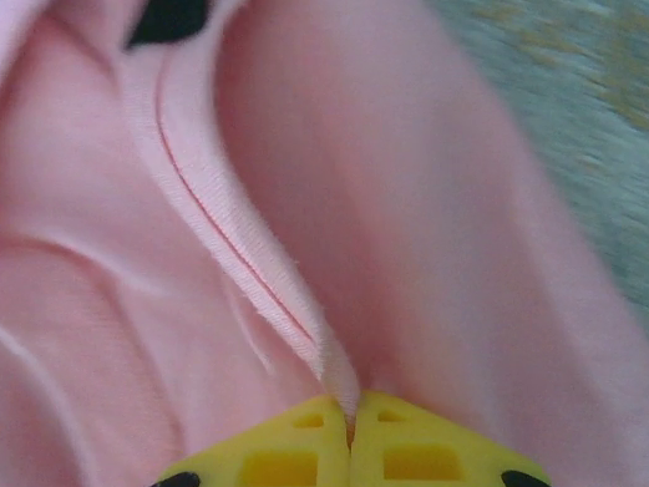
In this image, the depth of the spot at pixel (238, 155) is roughly 11 cm.
In this image, the depth of the spot at pixel (358, 315) is roughly 11 cm.
In this image, the depth of the spot at pixel (80, 390) is roughly 12 cm.
